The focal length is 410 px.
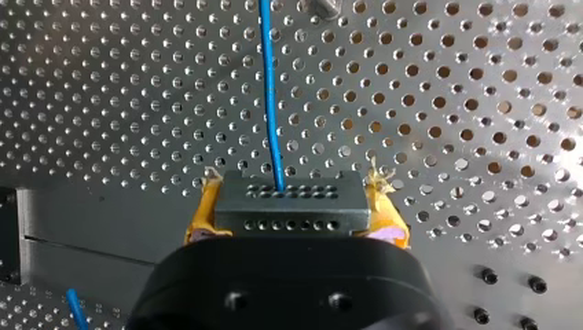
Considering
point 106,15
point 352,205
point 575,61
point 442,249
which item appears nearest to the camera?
point 352,205

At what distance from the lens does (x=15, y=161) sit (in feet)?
1.295

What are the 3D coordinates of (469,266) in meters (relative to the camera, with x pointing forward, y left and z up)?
(0.291, -0.126, -0.068)

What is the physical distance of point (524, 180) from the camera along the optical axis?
273 millimetres

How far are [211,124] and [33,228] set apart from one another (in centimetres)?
21.8

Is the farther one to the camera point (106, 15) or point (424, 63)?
point (106, 15)

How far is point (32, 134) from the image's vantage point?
0.383 meters

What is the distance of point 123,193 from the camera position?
1.197 ft

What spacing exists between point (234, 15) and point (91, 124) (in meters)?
0.161

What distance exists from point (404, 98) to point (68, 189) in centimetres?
30.8

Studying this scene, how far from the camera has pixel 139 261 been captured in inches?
14.69

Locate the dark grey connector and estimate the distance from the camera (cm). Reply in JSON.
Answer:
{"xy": [292, 202], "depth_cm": 11.5}

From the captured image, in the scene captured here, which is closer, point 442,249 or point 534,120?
point 534,120

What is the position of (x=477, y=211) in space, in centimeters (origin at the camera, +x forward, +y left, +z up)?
(28.4, -12.9, -2.8)

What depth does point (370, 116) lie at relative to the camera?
29.4 centimetres

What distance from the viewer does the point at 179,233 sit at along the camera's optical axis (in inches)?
13.96

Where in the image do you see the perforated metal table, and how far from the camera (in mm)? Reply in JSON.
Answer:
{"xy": [447, 103], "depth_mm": 279}

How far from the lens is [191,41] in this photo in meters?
0.326

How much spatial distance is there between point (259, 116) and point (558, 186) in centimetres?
21.1
